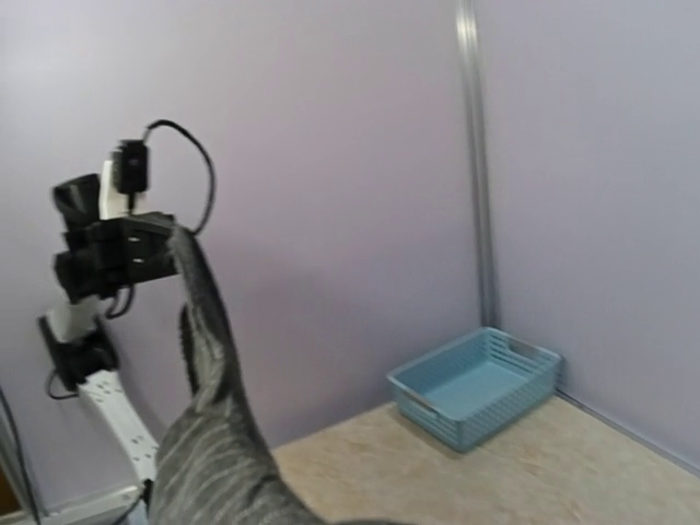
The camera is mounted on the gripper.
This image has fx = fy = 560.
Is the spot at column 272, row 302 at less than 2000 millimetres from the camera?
Yes.
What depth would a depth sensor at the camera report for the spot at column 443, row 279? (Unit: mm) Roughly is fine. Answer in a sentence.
The spot at column 443, row 279 sits 1194 millimetres from the camera.
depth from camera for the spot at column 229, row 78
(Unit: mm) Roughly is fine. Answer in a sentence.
The range from the camera to the spot at column 229, row 78 is 891 millimetres.
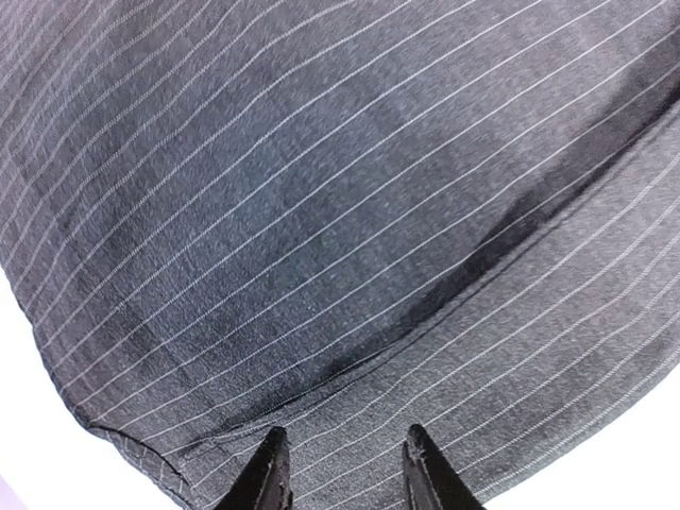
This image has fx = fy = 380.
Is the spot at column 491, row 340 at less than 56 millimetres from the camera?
No.
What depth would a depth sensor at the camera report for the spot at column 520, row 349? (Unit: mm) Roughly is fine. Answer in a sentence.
The spot at column 520, row 349 sits 117 millimetres from the camera.
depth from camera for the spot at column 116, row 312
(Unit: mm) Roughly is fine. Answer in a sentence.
The range from the camera to the spot at column 116, row 312 is 136 millimetres.
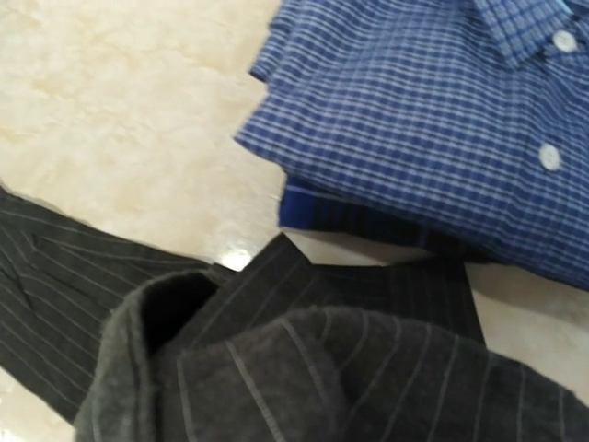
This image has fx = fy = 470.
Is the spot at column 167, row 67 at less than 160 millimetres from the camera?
No.
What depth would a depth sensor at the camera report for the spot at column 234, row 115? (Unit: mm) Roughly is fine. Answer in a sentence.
The spot at column 234, row 115 sits 344 millimetres from the camera.
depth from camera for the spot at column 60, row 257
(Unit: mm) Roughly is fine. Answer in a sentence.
The range from the camera to the spot at column 60, row 257 is 318 millimetres.
